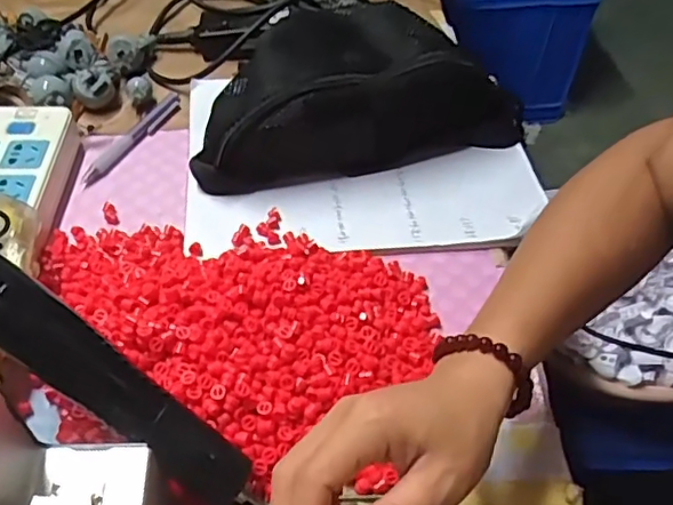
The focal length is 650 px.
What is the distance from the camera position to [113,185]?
0.57 meters

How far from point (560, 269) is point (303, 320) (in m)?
0.16

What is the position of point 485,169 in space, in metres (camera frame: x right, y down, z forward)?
(0.132, -0.074, 0.597)

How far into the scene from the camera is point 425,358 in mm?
440

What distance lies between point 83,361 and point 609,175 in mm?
317

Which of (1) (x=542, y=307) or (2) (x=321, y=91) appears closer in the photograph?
(1) (x=542, y=307)

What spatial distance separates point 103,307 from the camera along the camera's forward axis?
0.44m

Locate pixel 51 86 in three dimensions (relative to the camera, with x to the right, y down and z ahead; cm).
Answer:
(-28.0, -16.4, 63.2)

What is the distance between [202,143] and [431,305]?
0.825ft

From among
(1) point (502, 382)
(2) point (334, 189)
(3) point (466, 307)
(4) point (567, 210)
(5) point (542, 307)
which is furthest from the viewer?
(2) point (334, 189)

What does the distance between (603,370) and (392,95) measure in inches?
17.59

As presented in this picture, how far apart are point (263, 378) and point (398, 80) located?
27.9 cm

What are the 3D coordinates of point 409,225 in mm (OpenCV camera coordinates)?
(59, -22, 538)

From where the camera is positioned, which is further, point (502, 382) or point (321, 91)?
point (321, 91)

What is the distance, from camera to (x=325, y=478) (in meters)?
0.27

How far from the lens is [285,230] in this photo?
20.96 inches

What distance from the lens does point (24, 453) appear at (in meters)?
0.31

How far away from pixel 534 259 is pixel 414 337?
4.27 inches

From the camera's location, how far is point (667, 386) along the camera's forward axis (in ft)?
2.60

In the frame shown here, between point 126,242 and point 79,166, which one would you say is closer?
point 126,242

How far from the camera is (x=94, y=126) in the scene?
622 millimetres

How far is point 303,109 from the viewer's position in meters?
0.52

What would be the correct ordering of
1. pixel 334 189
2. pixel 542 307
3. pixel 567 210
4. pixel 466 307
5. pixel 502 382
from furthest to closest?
pixel 334 189 > pixel 466 307 > pixel 567 210 > pixel 542 307 > pixel 502 382
